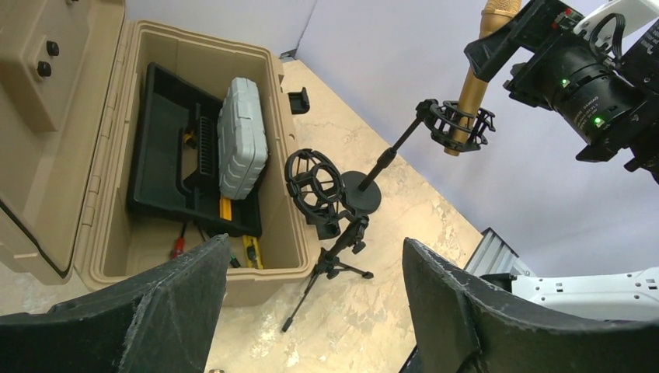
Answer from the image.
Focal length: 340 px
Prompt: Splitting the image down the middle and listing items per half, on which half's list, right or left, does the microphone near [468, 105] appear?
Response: right

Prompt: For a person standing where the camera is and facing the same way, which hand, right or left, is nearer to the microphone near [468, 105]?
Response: right

